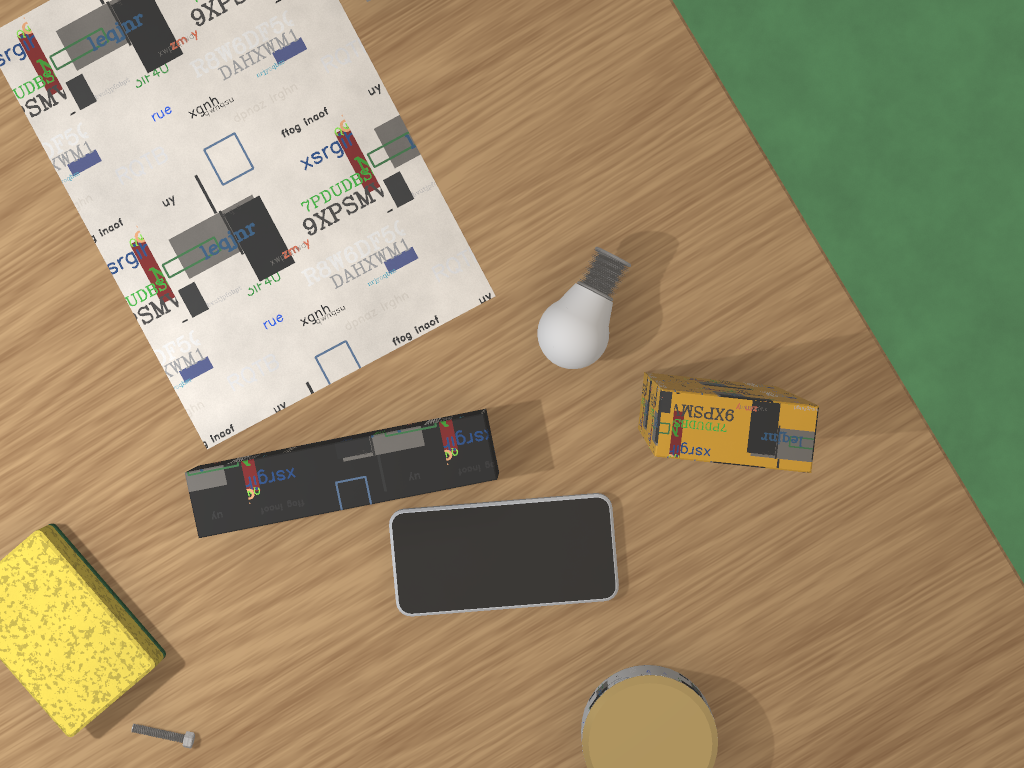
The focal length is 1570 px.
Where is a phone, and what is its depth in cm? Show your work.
Pixel: (504, 554)
Edge pixels: (393, 563), (615, 545)
Apparent size = √((615 - 393)² + (563 - 545)²) = 223 px
True size ≈ 14.2 cm
Distance from the camera = focal length × true size / apparent size = 1570 × 14.2 / 223 = 100.0 cm
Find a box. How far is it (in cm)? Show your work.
Pixel: (342, 473)
Edge pixels: (191, 503), (492, 444)
Apparent size = √((492 - 191)² + (503 - 444)²) = 307 px
True size ≈ 19.0 cm
Distance from the camera = focal length × true size / apparent size = 1570 × 19.0 / 307 = 97.2 cm
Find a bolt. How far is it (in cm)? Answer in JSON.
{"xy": [165, 735], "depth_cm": 101.6}
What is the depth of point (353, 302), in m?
1.002
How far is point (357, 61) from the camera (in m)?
0.992
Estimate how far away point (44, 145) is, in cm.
100.1
